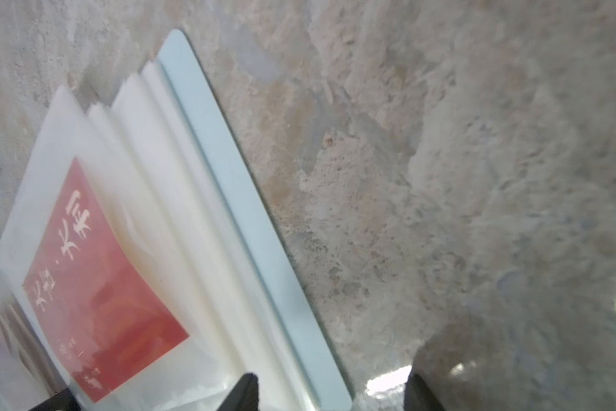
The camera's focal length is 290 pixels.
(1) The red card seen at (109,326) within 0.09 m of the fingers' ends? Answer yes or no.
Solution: no
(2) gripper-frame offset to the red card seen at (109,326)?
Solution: 0.135 m left; 0.041 m down; 0.066 m forward
